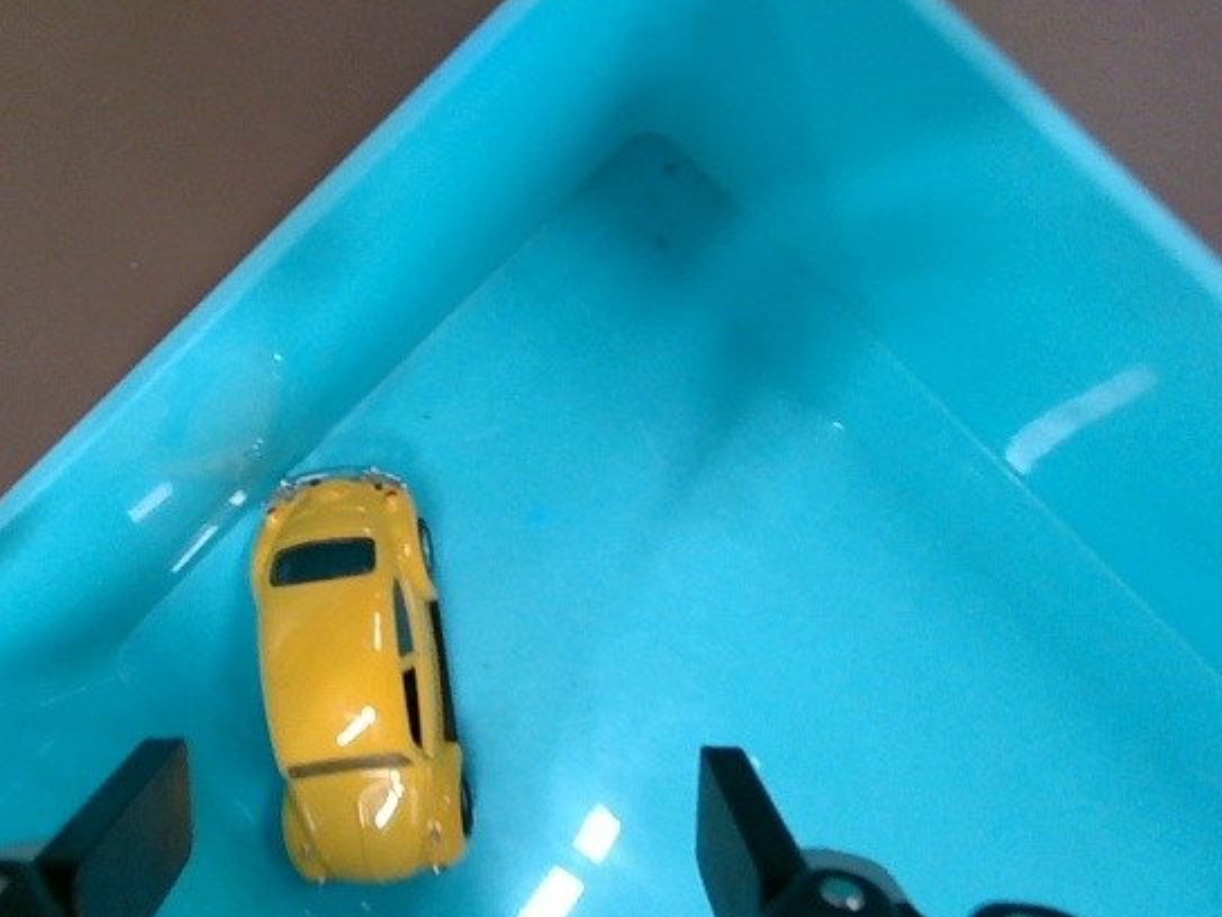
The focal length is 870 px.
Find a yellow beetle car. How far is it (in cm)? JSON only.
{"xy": [358, 682], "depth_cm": 20.4}
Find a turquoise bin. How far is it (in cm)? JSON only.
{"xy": [459, 201], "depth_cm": 18.8}
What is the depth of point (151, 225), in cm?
25.1
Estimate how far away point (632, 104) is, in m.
0.224
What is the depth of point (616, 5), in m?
0.167
